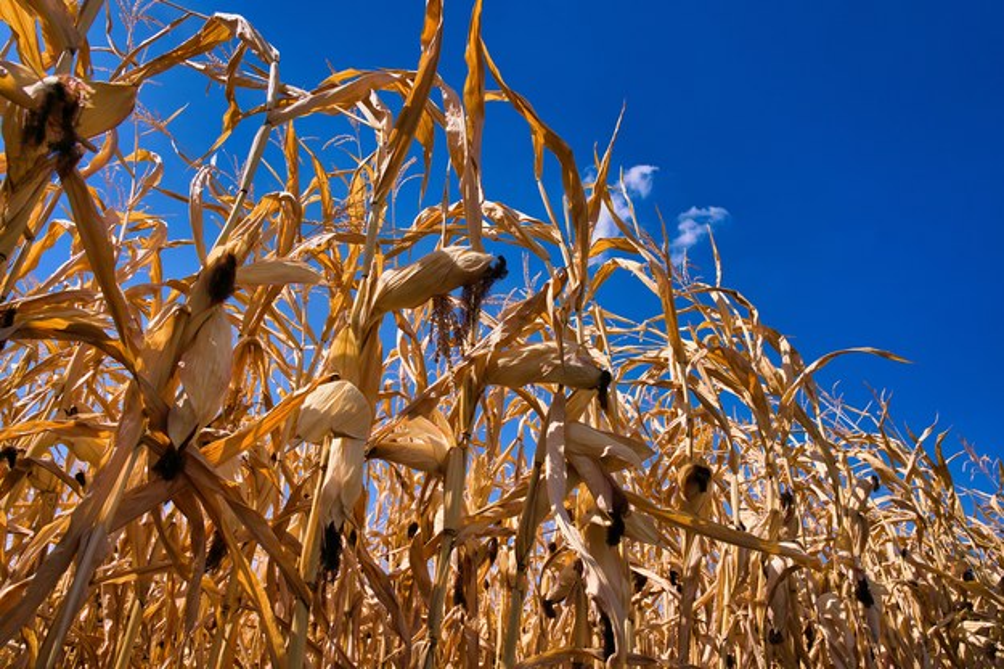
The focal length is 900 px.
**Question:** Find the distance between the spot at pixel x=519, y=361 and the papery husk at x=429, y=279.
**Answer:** about 0.8 ft

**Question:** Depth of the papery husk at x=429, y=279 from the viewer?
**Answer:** about 4.9 ft

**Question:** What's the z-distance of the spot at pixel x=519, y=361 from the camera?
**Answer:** about 5.4 ft

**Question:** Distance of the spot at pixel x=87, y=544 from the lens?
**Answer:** about 4.1 ft

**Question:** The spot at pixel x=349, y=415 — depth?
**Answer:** about 4.5 ft

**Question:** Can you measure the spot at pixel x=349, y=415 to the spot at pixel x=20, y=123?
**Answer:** about 2.0 ft

